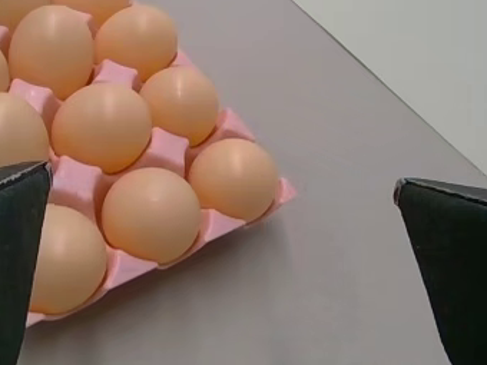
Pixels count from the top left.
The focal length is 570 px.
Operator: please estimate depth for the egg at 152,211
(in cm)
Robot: About 20.9cm from the camera.
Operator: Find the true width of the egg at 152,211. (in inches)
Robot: 1.5in
